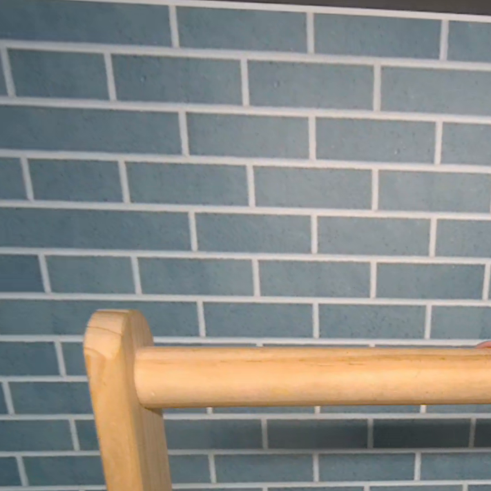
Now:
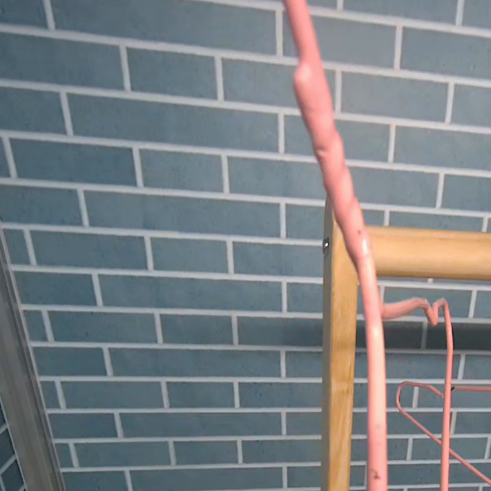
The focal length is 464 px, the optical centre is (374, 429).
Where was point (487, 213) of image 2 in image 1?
[430, 301]
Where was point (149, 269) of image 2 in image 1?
[61, 374]
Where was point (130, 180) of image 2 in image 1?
[38, 286]
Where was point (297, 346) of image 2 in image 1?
[226, 449]
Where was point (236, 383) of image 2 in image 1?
hidden
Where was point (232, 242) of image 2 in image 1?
hidden
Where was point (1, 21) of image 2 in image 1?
out of view
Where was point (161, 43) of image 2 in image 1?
[62, 151]
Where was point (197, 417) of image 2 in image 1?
out of view
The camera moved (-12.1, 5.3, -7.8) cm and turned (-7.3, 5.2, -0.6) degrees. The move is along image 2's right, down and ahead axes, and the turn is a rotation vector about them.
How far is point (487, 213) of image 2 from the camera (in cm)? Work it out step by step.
Match in image 1: (430, 301)
Lens distortion: small, but non-square pixels can throw off triangulation
Estimated depth ≈ 57.1 cm
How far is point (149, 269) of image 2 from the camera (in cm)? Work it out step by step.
Match in image 1: (61, 374)
Lens distortion: small, but non-square pixels can throw off triangulation
Estimated depth ≈ 53.6 cm
